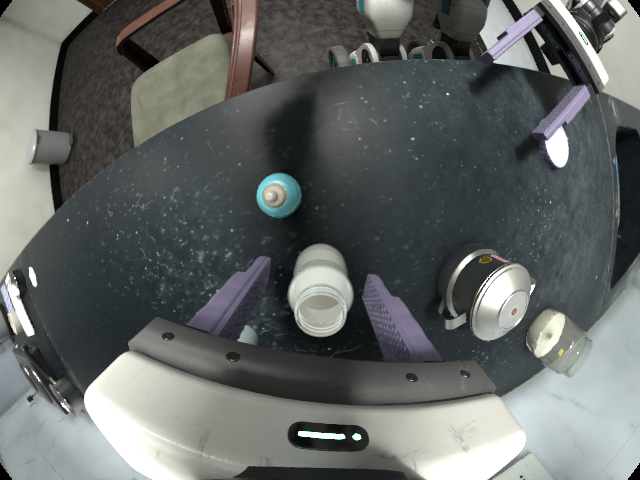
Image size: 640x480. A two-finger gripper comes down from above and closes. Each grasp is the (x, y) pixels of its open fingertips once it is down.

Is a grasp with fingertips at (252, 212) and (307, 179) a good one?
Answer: Yes

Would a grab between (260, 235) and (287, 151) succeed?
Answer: Yes

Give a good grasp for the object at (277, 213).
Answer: [[275, 165], [284, 225]]

